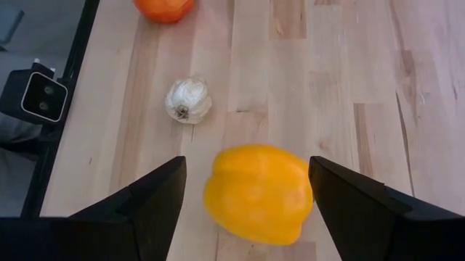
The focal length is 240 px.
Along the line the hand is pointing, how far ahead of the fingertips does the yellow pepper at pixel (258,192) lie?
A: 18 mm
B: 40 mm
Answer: B: 40 mm
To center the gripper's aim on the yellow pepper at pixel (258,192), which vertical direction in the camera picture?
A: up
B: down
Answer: B: down
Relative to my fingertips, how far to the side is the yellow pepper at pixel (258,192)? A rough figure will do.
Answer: right by 7 mm
